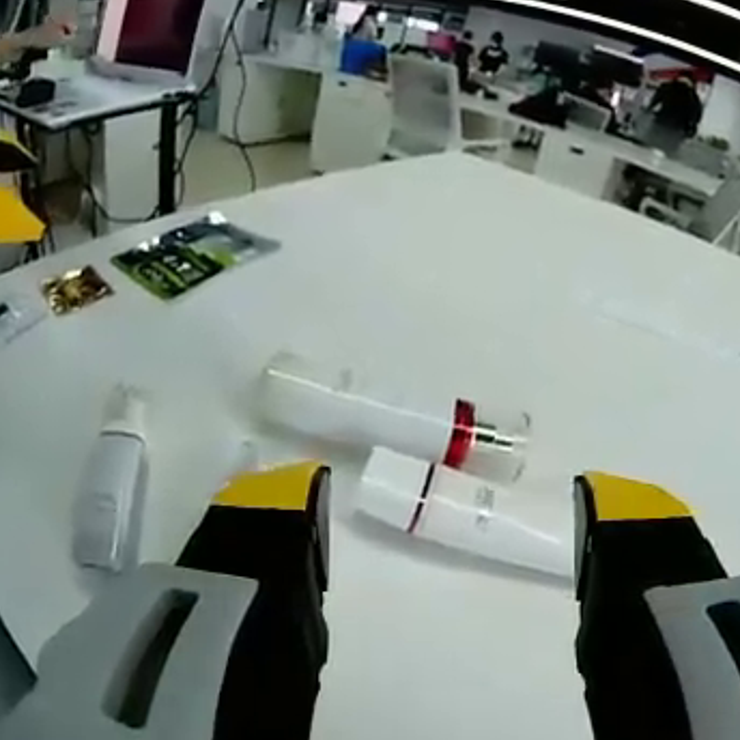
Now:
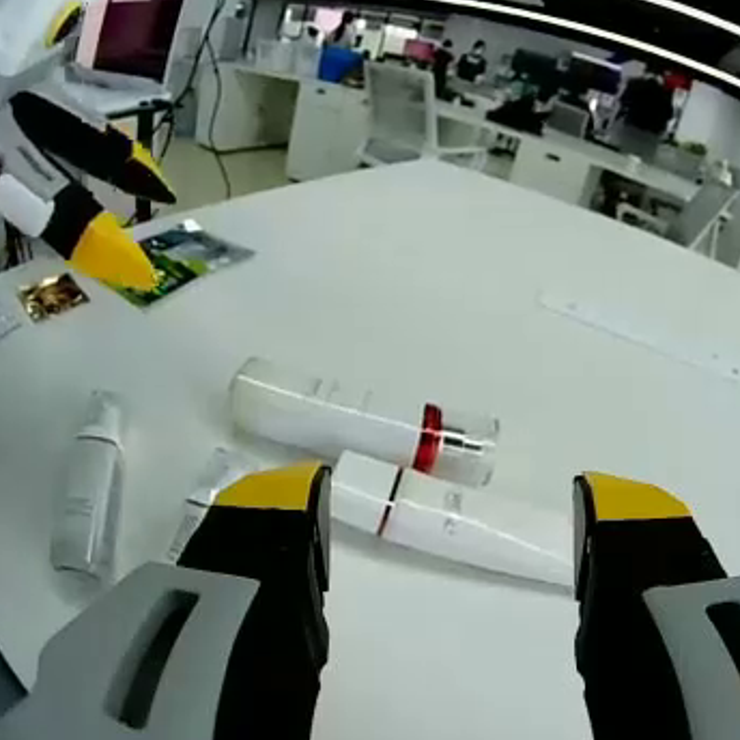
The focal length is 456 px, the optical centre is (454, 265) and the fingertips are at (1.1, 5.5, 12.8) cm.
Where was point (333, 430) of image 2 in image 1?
[363, 424]
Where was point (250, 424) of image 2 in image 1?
[279, 419]
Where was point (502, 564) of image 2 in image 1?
[537, 562]
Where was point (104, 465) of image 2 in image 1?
[129, 460]
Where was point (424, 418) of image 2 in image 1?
[456, 414]
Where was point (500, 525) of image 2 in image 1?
[532, 523]
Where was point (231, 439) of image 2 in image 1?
[258, 434]
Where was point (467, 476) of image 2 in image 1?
[498, 472]
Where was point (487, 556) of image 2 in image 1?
[521, 553]
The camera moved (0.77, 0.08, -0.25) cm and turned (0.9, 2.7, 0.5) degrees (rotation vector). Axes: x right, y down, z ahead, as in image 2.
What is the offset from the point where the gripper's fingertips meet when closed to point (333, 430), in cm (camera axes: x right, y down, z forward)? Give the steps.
Same point in image 1: (363, 424)
Lens distortion: too large to triangulate
Depth ≈ 24.5 cm
Right of the camera ≈ -7.0 cm
Down from the camera ≈ 9.5 cm
Offset = (right, down, depth) − fingertips = (-7.0, 9.5, 24.5) − (1.1, 5.5, 12.8) = (-8.1, 4.0, 11.7) cm
Would the fingertips close on that exact spot? no
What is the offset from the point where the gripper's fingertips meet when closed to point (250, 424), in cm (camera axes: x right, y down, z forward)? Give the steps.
Same point in image 1: (279, 419)
Lens distortion: too large to triangulate
Depth ≈ 24.7 cm
Right of the camera ≈ -12.5 cm
Down from the camera ≈ 9.8 cm
Offset = (right, down, depth) − fingertips = (-12.5, 9.8, 24.7) − (1.1, 5.5, 12.8) = (-13.6, 4.3, 11.9) cm
Would the fingertips close on that exact spot? no
